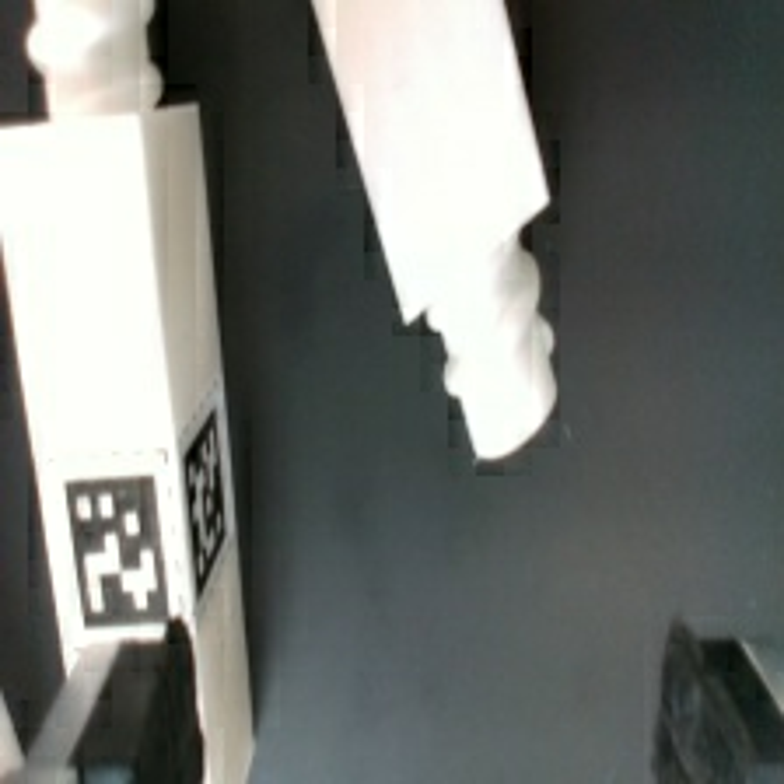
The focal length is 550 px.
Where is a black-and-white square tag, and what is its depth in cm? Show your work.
Position in the image: (117, 533)
Edges: (73, 556), (160, 546)
Size in pixels = sqrt((160 - 73)^2 + (556 - 546)^2) = 88 px
Real size ≈ 1.9 cm
Distance = focal length * real size / size in pixels = 550 * 1.9 / 88 = 11.9 cm
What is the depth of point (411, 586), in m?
0.152
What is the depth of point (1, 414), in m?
0.146
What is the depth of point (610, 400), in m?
0.141
